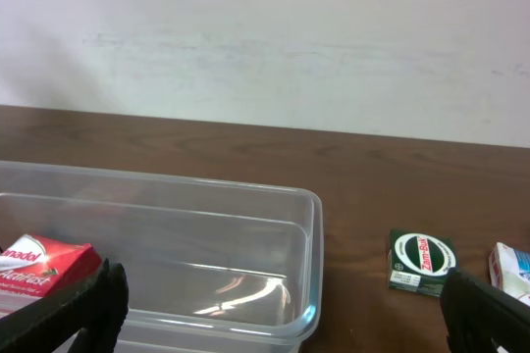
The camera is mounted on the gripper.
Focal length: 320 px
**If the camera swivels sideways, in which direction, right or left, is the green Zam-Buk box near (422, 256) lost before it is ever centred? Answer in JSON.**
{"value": "left"}

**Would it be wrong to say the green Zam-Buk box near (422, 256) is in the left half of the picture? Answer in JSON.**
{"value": "yes"}

